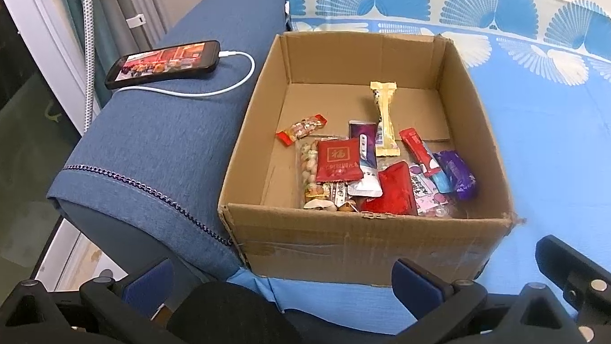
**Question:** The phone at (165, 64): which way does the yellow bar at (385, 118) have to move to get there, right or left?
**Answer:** Left

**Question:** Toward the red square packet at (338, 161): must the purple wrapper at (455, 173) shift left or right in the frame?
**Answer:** Left

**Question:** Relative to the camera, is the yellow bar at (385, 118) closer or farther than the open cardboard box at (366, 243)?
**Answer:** Farther

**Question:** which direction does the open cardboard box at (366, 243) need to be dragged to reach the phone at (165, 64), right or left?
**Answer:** Left

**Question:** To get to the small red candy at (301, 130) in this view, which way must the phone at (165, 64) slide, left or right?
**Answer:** Right

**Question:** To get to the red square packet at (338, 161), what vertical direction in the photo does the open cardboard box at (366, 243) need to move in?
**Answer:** Up

